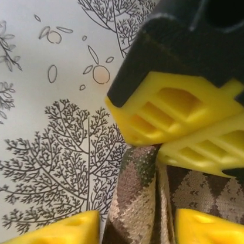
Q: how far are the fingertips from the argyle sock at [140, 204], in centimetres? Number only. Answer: 0.8
